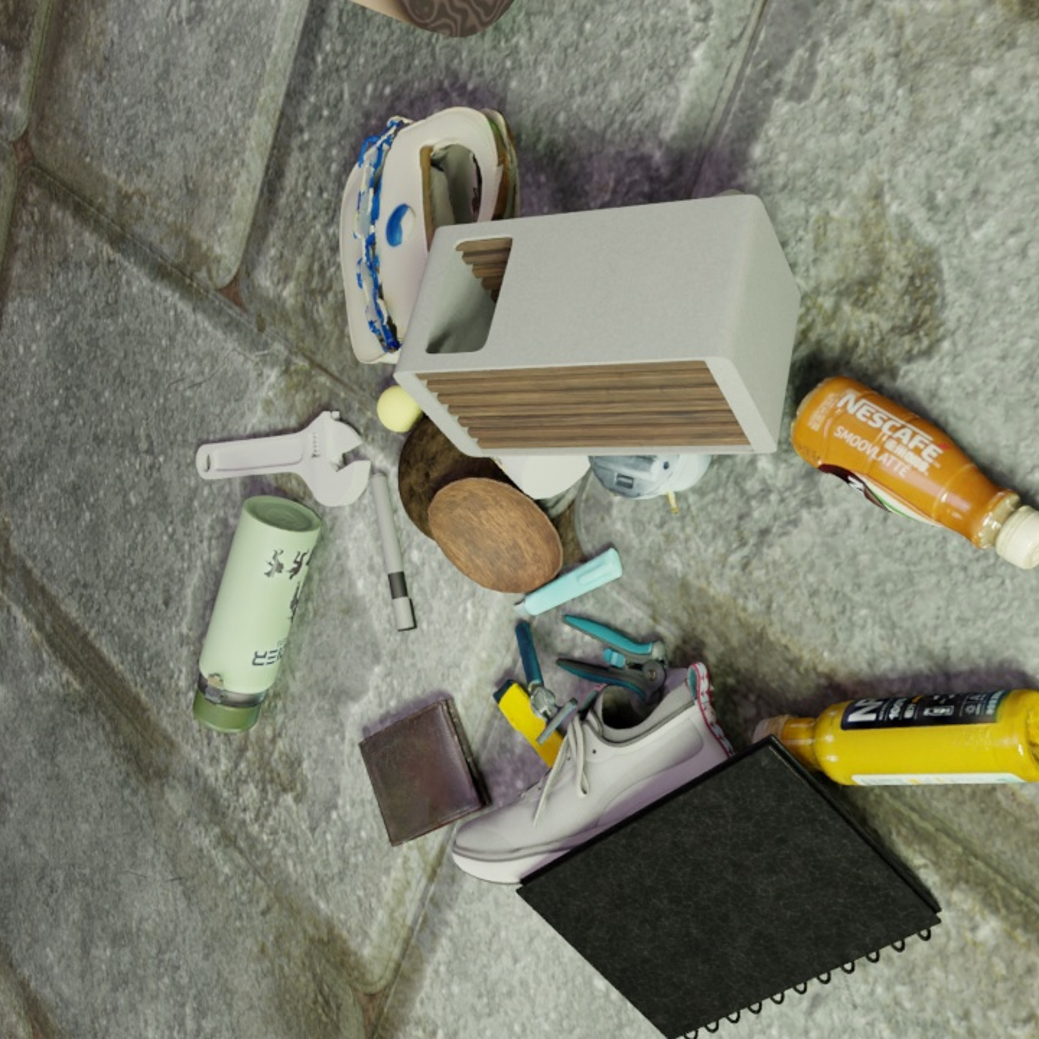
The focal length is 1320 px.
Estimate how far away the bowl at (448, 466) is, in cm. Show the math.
Edges: (422, 416), (430, 538)
Actual span ~ 10.0 cm
Span in pixels = sqrt((430 - 422)**2 + (538 - 416)**2) = 122 px
Distance from the camera = focal length * actual span / span in pixels = 1320 * 10.0 / 122 = 108.2 cm
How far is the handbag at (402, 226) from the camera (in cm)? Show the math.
Edges: (508, 125), (347, 322)
Actual span ~ 19.8 cm
Span in pixels = sqrt((508 - 347)**2 + (322 - 125)**2) = 254 px
Distance from the camera = focal length * actual span / span in pixels = 1320 * 19.8 / 254 = 102.9 cm
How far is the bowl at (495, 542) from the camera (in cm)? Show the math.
Edges: (432, 536), (559, 536)
Actual span ~ 10.0 cm
Span in pixels = 559 - 432 = 127 px
Distance from the camera = focal length * actual span / span in pixels = 1320 * 10.0 / 127 = 103.9 cm
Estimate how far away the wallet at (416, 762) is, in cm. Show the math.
Edges: (400, 717), (442, 828)
Actual span ~ 10.2 cm
Span in pixels = sqrt((442 - 400)**2 + (828 - 717)**2) = 119 px
Distance from the camera = focal length * actual span / span in pixels = 1320 * 10.2 / 119 = 113.1 cm
